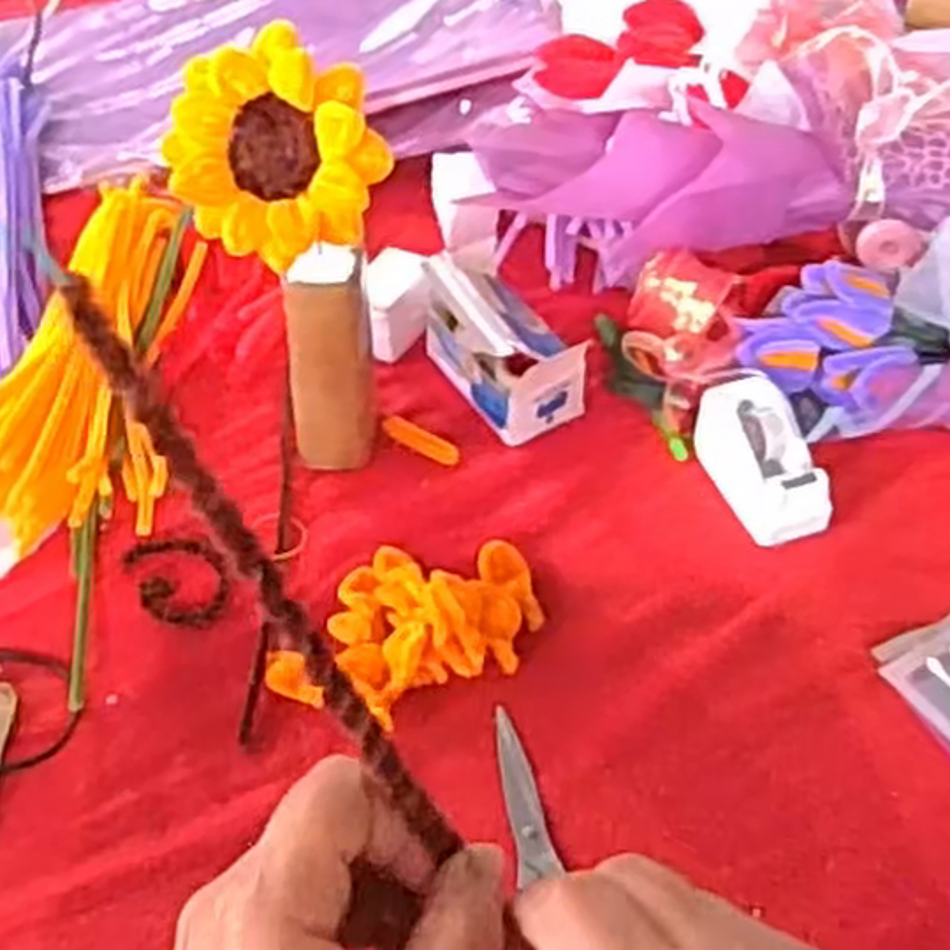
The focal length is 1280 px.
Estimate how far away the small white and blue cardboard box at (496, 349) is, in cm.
82.8
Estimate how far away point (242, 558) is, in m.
0.29
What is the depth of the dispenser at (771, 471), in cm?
79.3
